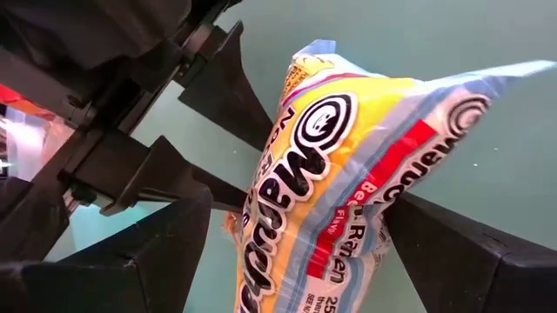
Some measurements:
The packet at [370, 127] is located 4.2 cm from the end effector's fingertips.
